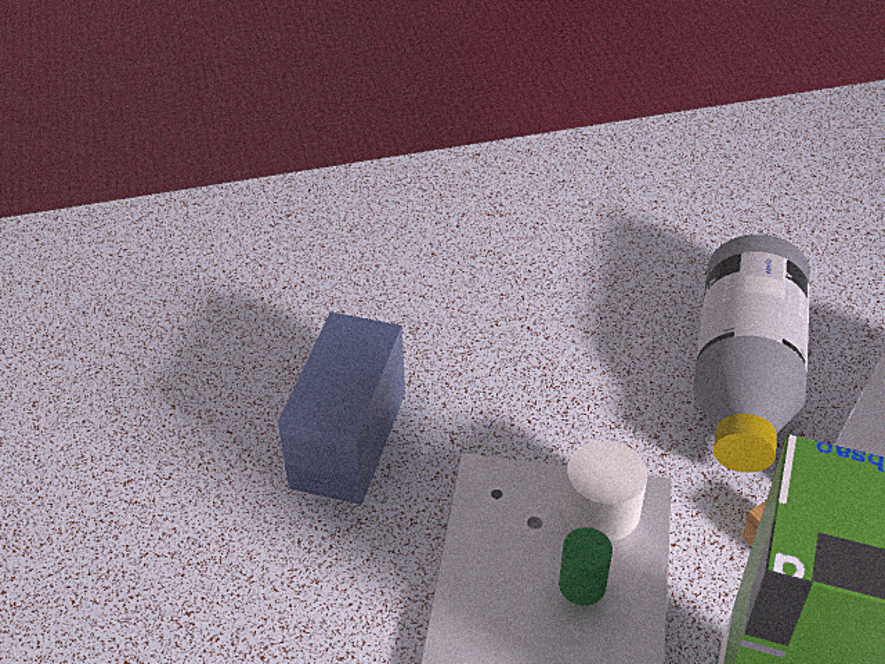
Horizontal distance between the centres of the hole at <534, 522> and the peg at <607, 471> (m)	0.034 m
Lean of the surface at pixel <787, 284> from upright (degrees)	63°
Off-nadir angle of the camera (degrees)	44°
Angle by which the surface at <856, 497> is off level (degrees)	0°
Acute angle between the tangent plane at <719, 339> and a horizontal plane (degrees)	43°
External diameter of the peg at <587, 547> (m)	0.022 m
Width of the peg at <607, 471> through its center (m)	0.038 m
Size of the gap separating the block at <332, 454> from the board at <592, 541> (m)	0.042 m
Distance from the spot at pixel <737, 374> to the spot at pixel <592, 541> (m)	0.123 m
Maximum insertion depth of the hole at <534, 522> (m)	0.005 m
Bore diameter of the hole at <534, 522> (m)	0.008 m
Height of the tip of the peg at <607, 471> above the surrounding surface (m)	0.031 m
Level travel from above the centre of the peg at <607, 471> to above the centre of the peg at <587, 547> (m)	0.045 m
